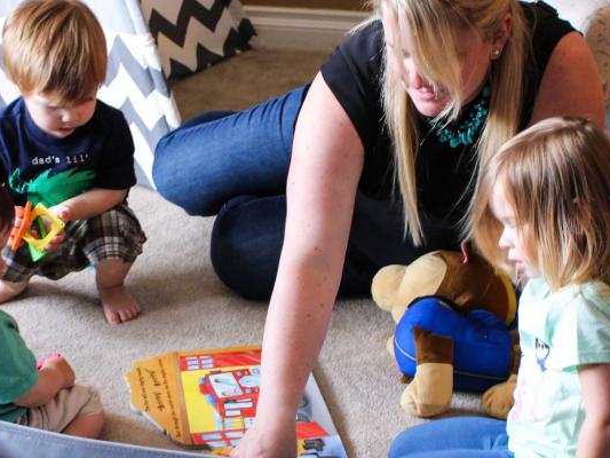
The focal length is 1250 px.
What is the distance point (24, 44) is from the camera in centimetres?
183

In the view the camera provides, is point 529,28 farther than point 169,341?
No

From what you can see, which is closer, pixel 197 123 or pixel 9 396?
pixel 9 396

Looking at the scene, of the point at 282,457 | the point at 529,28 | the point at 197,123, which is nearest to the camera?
the point at 282,457

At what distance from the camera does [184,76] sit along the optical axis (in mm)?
2927

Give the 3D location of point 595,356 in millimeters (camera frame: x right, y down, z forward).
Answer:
(281, 124, 1222)

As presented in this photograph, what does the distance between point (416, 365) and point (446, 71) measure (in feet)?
1.93

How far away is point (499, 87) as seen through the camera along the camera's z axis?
148 centimetres

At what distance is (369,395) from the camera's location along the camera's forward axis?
1.81 m

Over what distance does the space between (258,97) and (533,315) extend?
1.60m

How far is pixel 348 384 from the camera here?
184 cm

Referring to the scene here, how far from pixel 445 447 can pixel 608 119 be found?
1.34 m

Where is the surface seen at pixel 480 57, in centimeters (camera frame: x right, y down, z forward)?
(20, -19, 141)

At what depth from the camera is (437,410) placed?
68.9 inches

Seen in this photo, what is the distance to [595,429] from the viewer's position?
48.1 inches

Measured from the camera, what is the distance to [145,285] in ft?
6.95

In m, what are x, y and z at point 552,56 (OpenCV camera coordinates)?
(0.30, -0.21, 1.55)

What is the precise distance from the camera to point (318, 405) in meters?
1.76

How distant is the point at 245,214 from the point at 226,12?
1160 millimetres

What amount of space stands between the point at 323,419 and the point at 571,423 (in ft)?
1.67

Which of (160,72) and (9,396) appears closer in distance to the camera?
(9,396)

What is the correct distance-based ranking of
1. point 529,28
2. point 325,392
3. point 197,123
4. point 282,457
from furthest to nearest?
point 197,123
point 325,392
point 529,28
point 282,457

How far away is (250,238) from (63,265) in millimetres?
309
